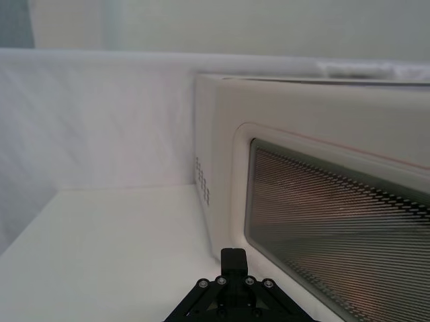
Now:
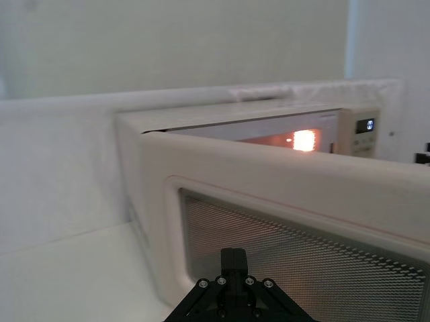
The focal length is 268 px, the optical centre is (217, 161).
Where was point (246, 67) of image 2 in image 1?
[340, 42]
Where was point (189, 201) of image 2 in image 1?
[260, 154]
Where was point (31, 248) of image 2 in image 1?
[107, 189]
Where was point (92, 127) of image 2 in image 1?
[173, 85]
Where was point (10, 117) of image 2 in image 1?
[105, 66]
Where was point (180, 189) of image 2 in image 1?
[252, 140]
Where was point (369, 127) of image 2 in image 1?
out of view
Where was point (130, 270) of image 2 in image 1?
[187, 226]
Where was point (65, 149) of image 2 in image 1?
[146, 102]
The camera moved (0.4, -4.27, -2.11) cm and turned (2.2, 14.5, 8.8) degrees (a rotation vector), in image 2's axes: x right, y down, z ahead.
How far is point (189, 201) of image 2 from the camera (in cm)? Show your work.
Match in image 1: (260, 154)
Lens distortion: small
Corrected for the turn = (260, 154) rotated by (-2.2, -14.5, -8.8) degrees = (191, 163)
Disparity in y = 163 - 201 = -38 px
Pixels from centre = 163 - 161 = 2 px
Depth = (focal length × move down - pixels from centre × move ahead) / disparity = (268 × (-4.27) - 2 × (-2.11)) / (-38) = (-1144.36 - (-4.22)) / (-38) = -1140.14 / (-38) = 30.0 cm
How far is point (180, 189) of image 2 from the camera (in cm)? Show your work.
Match in image 1: (252, 140)
Lens distortion: small
Corrected for the turn = (252, 140) rotated by (-2.2, -14.5, -8.8) degrees = (181, 150)
Disparity in y = 150 - 189 = -39 px
Pixels from centre = 150 - 161 = -11 px
Depth = (focal length × move down - pixels from centre × move ahead) / disparity = (268 × (-4.27) - (-11) × (-2.11)) / (-39) = (-1144.36 - 23.21) / (-39) = -1167.57 / (-39) = 29.9 cm
